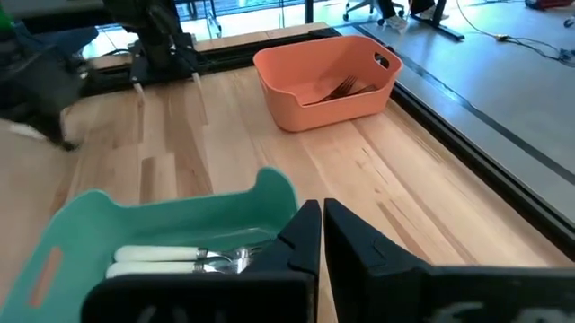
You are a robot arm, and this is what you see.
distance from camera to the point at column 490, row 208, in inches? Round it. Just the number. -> 13
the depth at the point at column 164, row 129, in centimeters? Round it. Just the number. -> 46
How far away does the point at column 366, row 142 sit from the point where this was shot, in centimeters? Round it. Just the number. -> 42
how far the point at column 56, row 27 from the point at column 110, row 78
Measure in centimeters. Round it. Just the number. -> 41
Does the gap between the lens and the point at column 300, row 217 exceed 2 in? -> Yes.
